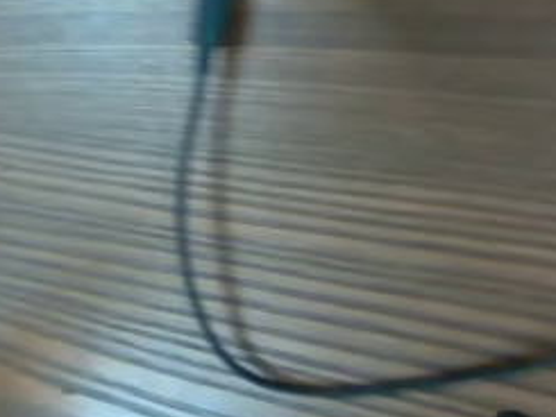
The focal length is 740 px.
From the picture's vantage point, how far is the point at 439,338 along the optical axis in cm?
28.2

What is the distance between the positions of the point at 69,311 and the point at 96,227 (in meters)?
0.044

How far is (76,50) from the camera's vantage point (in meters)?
0.315

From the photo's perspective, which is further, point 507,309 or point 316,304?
point 316,304

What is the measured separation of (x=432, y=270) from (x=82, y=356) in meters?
0.163

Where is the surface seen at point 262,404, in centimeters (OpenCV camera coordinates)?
(-0.8, 8.0, 30.9)

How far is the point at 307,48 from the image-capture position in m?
0.282

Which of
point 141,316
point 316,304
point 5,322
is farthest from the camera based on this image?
point 5,322

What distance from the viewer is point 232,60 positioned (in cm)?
29.2

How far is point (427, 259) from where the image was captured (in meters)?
0.279

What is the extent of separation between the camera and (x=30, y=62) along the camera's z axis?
32.4cm

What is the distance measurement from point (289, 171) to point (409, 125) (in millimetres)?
47

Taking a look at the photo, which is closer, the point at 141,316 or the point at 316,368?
the point at 316,368

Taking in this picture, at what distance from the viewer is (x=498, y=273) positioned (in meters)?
0.272

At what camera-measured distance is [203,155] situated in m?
0.302

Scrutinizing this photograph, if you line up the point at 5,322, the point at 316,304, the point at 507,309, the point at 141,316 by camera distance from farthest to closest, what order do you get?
1. the point at 5,322
2. the point at 141,316
3. the point at 316,304
4. the point at 507,309

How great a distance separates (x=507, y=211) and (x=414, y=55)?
0.203 ft

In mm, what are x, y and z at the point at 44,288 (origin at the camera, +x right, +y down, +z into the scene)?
(-111, 39, 340)

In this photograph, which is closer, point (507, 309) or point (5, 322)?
point (507, 309)

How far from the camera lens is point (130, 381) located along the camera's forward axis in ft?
1.083

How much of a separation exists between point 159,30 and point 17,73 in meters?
0.078

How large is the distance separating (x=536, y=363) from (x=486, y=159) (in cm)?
7.1

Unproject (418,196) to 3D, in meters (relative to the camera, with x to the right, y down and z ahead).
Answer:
(0.048, -0.005, 0.277)
